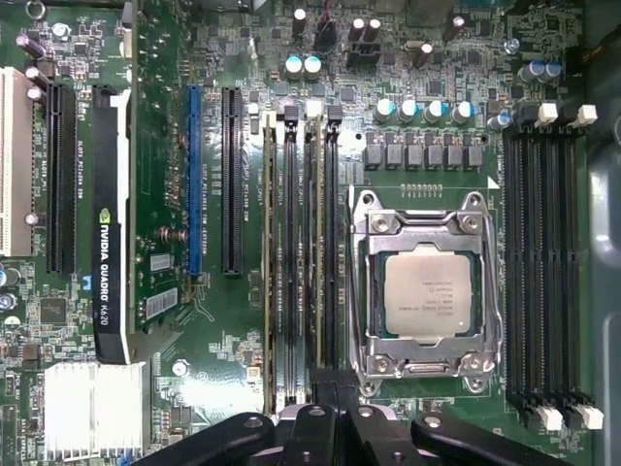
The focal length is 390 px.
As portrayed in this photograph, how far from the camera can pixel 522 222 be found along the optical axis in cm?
19.9

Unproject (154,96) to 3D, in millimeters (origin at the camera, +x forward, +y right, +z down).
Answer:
(134, -54, -50)

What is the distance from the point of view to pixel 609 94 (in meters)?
0.191

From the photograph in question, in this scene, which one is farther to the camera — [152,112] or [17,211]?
[17,211]

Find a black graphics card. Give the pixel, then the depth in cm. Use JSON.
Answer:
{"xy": [110, 252], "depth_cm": 11.9}

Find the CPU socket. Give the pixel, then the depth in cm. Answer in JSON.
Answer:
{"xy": [426, 285], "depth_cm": 18.8}

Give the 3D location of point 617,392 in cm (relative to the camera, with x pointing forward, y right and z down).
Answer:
(18.9, 15.3, 7.6)

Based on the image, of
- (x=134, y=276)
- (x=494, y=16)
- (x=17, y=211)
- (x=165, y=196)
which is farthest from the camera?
(x=494, y=16)

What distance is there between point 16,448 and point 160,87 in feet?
0.598

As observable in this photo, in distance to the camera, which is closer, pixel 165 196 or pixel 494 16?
pixel 165 196

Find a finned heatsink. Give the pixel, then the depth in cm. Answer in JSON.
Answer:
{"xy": [93, 409], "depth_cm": 17.5}

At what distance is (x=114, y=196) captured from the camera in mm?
120

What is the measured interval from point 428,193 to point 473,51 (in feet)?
0.260

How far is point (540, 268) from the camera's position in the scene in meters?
0.196

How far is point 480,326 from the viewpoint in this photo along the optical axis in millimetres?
191

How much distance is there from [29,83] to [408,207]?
19.3 centimetres

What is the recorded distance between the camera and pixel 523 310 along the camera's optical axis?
0.198 metres

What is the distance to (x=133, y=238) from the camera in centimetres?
11.9

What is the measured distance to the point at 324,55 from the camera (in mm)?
195

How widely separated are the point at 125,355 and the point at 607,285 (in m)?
0.222
